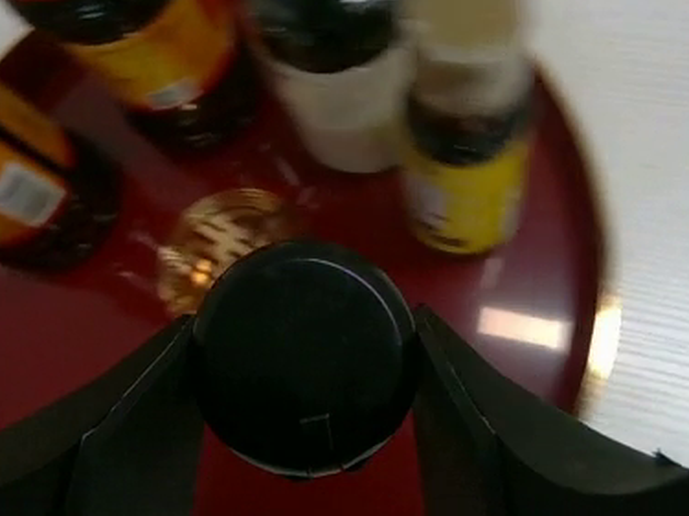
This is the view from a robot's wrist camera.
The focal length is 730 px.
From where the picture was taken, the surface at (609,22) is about 31.8 cm away.
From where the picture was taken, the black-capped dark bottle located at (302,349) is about 12.5 cm away.
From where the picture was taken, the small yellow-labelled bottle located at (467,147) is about 19.5 cm away.
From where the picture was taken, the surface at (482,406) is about 9.4 cm away.
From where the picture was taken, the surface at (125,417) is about 9.1 cm away.
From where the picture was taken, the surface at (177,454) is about 11.8 cm away.
